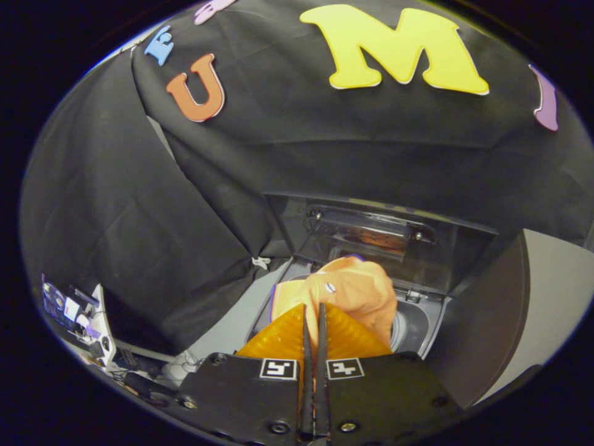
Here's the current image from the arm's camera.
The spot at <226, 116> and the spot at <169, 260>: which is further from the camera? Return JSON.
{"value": "spot at <169, 260>"}
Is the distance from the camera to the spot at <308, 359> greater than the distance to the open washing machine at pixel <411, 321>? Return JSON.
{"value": false}
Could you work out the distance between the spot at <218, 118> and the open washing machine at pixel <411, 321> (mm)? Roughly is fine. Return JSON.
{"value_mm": 869}
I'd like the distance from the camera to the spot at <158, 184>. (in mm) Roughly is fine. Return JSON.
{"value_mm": 737}
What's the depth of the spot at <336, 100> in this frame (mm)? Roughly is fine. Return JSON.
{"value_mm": 386}
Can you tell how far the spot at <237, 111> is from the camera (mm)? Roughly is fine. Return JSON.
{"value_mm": 523}
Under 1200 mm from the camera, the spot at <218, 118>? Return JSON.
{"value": true}
